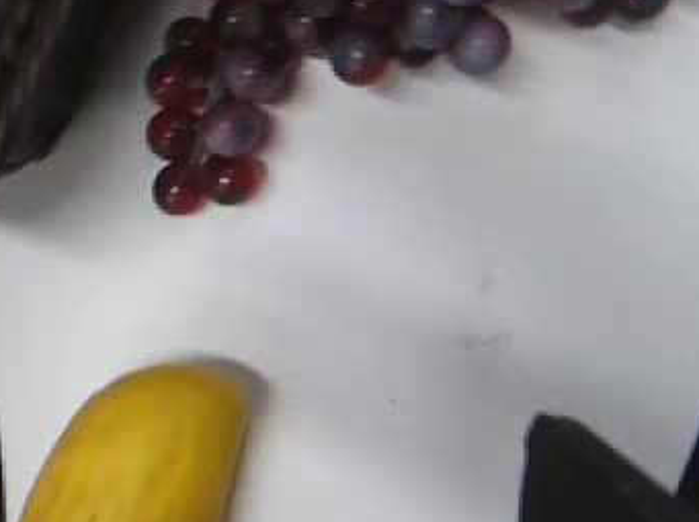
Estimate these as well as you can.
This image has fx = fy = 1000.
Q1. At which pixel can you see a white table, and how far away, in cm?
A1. (484, 334), 34 cm

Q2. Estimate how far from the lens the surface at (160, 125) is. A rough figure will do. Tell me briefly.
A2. Somewhere near 33 cm.

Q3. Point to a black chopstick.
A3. This image doesn't seem to have a black chopstick in it.

